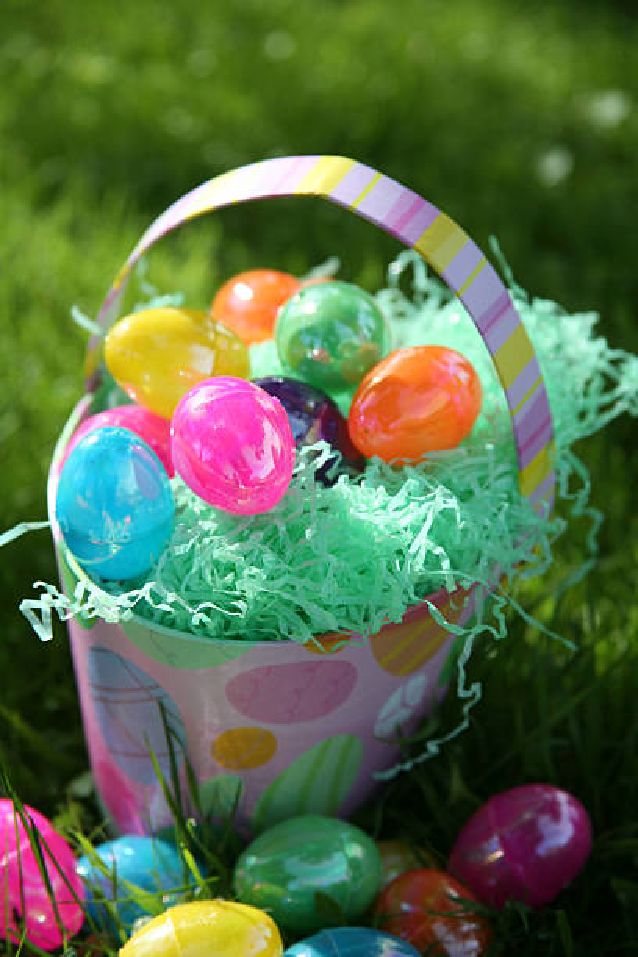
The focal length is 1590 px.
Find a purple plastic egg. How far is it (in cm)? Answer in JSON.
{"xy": [523, 846], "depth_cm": 62.7}
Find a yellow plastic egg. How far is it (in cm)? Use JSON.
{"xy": [171, 355], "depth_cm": 63.2}
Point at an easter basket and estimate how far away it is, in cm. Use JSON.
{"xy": [321, 682], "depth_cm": 60.6}
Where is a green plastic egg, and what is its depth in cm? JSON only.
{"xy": [310, 871], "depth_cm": 60.9}
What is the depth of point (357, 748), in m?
0.649
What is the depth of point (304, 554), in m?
0.602
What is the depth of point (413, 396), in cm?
61.9
